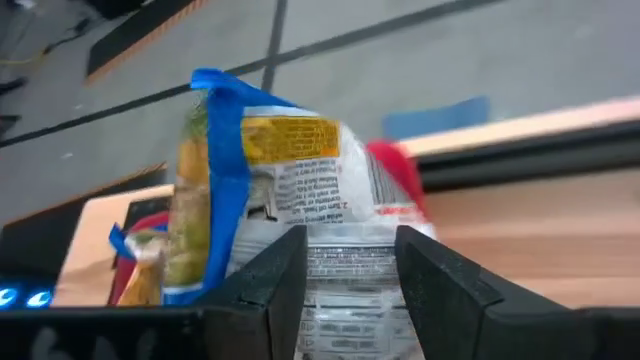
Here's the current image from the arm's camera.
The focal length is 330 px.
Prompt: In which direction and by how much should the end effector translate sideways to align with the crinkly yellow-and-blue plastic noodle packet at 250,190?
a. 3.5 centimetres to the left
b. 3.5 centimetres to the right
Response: a

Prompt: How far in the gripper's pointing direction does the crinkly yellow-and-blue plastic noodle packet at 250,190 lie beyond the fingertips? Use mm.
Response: 7 millimetres

